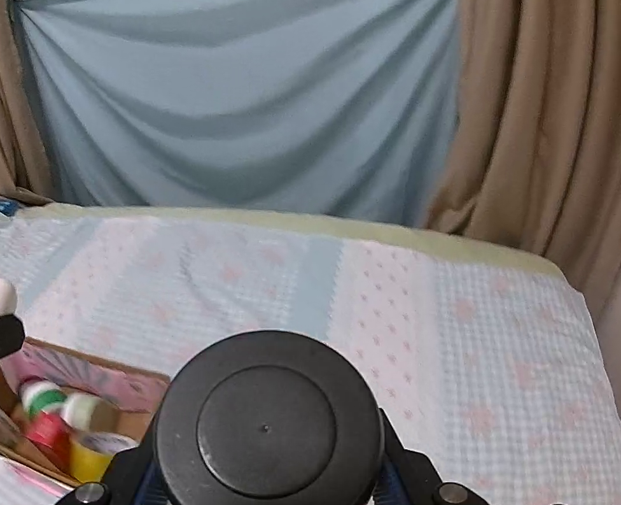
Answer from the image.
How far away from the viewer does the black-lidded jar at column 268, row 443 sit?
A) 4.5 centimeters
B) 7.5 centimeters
B
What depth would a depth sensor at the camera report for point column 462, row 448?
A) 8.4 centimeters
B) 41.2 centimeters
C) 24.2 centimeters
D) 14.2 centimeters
B
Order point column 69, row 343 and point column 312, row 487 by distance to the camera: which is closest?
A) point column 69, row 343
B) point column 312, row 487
B
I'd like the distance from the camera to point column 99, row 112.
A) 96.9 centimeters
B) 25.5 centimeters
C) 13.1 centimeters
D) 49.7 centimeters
A
